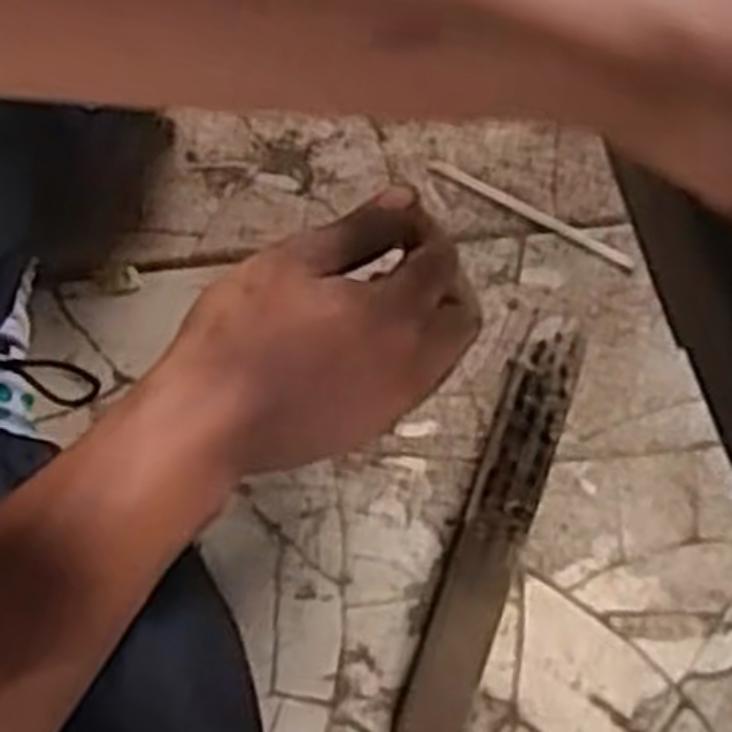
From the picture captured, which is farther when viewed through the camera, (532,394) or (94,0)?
(532,394)

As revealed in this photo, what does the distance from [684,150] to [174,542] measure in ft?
0.735

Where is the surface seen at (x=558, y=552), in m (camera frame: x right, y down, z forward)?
(0.089, 0.086, 0.597)

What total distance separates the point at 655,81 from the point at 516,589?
0.322 meters

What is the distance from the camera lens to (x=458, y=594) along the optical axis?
568mm

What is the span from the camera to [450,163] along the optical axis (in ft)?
2.107

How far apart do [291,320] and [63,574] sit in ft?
0.406

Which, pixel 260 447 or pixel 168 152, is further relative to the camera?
pixel 168 152

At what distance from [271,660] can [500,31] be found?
34.2 centimetres

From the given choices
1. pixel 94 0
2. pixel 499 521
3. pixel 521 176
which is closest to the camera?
pixel 94 0

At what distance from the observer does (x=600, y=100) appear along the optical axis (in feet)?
1.065

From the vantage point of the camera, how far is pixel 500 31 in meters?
0.315

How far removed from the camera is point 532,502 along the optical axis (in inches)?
22.65

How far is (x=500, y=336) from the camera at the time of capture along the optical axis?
0.617m

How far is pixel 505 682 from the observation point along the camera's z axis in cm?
57.8

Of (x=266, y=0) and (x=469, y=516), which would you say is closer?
(x=266, y=0)

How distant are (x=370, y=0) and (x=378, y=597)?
0.334 metres

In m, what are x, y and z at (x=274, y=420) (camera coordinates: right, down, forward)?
(-0.034, 0.020, 0.466)

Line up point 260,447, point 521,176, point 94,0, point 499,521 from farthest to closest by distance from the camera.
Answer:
point 521,176 → point 499,521 → point 260,447 → point 94,0

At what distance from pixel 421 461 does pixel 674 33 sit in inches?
12.40

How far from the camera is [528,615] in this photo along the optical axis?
1.926 feet

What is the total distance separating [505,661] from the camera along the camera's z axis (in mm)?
580

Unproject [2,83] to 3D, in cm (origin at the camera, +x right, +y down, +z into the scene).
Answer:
(-9.8, -7.6, 32.9)
